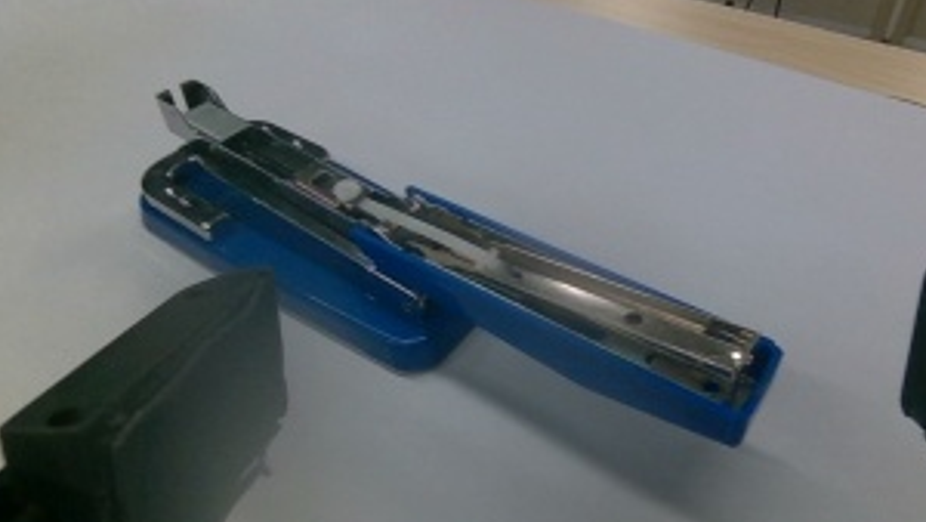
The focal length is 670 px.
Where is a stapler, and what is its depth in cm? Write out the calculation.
Position in the image: (452, 285)
Edges: (403, 373), (474, 215)
Apparent size = sqrt((474 - 403)^2 + (373 - 215)^2) = 173 px
True size: about 4.8 cm
Depth = focal length * true size / apparent size = 670 * 4.8 / 173 = 18.6 cm
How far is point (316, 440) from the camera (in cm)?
17.2
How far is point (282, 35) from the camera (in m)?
0.34
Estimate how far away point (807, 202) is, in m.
0.24
